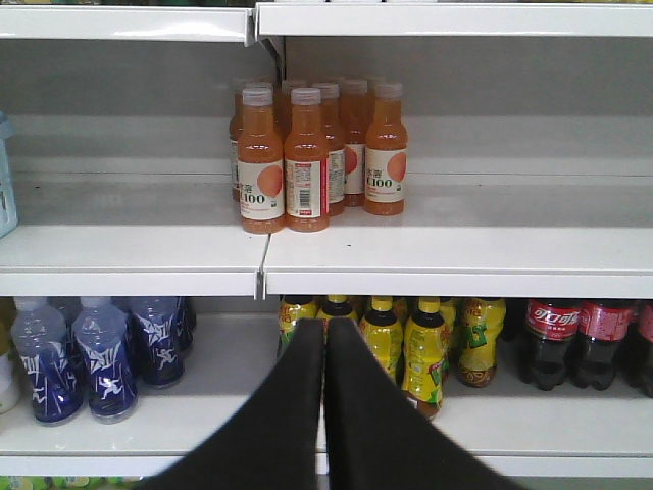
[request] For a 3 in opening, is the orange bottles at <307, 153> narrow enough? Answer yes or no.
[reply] yes
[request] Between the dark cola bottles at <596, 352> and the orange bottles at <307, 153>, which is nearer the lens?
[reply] the orange bottles
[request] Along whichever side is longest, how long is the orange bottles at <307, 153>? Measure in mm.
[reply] 201 mm
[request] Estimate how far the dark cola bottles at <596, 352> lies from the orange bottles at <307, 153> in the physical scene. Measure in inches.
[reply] 22.7 in
